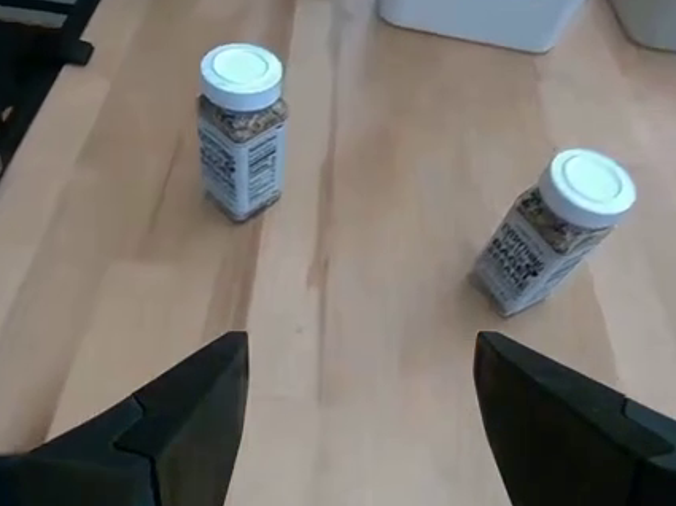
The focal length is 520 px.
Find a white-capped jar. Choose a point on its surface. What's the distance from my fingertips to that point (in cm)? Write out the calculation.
Where the fingertips would meet: at (361, 349), depth ≈ 10.9 cm
White-capped jar: at (567, 212), depth ≈ 26.0 cm
Forward = object depth - fingertip depth = 26.0 - 10.9 = 15.1 cm
Right of the fingertips ≈ 12.0 cm
Down from the fingertips ≈ -4.4 cm
Distance = √(forward² + right² + down²) = √(15.1² + 12.0² + (-4.4)²) = 19.8 cm
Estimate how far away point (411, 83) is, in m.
0.462
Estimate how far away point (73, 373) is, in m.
0.286
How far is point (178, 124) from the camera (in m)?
0.401
